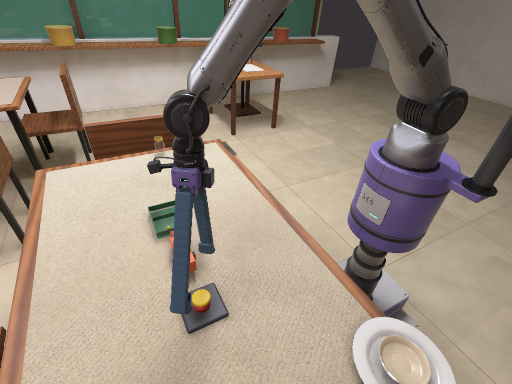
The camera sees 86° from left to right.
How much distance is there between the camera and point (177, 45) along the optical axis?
368.5 cm

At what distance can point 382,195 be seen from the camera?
94.3 centimetres

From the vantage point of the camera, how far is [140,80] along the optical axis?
3.926m

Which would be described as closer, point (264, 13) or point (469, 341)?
point (264, 13)

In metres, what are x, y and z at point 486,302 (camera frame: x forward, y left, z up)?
(1.713, -1.438, -0.689)

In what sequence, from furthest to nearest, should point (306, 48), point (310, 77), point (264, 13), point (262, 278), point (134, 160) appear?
1. point (310, 77)
2. point (306, 48)
3. point (134, 160)
4. point (262, 278)
5. point (264, 13)

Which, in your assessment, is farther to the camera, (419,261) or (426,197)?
(419,261)

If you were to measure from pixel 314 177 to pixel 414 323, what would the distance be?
5.258 ft

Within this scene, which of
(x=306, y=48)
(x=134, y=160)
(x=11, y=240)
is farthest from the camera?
(x=306, y=48)

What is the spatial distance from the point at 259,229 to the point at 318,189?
166.6cm

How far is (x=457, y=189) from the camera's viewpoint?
839 mm

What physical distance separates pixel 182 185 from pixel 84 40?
12.847 ft

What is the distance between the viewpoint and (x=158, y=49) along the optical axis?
12.543ft

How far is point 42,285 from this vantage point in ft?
2.687

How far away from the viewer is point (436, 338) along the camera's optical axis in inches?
59.50

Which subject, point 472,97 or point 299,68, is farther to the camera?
point 472,97

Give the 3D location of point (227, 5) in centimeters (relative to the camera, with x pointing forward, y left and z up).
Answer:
(335.0, 34.8, 227.4)

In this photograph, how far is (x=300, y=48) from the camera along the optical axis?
4849 millimetres

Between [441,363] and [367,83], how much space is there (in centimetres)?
634.1

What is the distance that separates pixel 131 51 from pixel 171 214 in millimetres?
3535

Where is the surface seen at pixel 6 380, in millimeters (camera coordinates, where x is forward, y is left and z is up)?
(626, 568, -429)

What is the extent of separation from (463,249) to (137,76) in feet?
13.933

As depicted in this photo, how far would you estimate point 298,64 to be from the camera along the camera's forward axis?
16.419 ft
